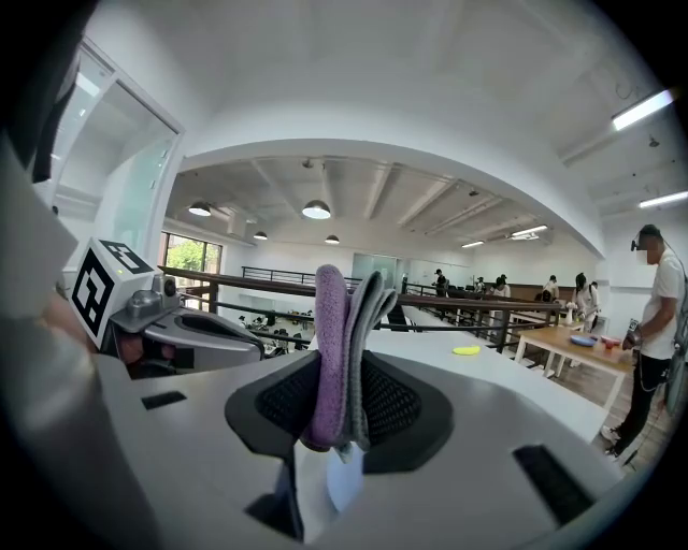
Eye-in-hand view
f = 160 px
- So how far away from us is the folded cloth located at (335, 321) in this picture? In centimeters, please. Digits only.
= 10.5
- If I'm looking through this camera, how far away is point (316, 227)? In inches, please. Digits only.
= 257.9
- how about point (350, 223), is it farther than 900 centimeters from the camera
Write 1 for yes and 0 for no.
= 0
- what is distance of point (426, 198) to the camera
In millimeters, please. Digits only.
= 4340
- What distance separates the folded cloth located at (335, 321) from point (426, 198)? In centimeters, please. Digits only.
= 540.3
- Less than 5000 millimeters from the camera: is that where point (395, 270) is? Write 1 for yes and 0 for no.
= 0
